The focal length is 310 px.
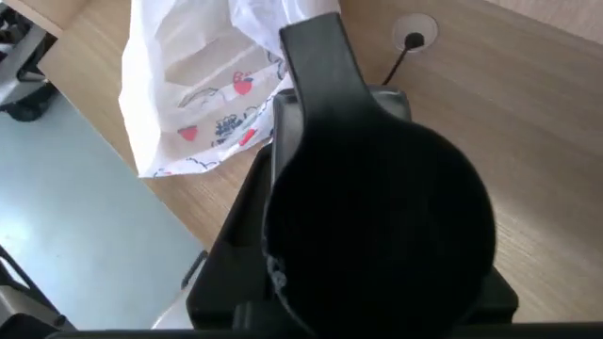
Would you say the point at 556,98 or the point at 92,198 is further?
the point at 92,198

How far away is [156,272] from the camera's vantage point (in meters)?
1.236

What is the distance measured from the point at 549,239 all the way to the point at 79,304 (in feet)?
5.255

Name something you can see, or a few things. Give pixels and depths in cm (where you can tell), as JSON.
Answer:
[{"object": "dark package", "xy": [377, 226]}, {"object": "bag", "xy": [203, 85], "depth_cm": 47.2}]

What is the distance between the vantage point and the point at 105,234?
1344 mm

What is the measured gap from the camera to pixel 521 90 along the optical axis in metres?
0.353

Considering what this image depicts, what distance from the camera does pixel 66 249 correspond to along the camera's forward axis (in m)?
1.368

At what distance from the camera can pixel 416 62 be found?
396mm

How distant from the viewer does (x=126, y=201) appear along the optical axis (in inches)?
53.79

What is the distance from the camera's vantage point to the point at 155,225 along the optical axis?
1296 millimetres

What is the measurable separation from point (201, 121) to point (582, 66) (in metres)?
0.480

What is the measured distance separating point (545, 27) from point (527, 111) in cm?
10.4

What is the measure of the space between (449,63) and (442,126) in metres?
0.086

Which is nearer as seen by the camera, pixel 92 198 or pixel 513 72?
pixel 513 72

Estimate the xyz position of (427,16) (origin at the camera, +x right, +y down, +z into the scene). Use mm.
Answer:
(169, -205, 411)

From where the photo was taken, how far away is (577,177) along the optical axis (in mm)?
316

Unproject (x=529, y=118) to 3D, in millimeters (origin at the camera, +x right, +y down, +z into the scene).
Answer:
(256, -57, 343)
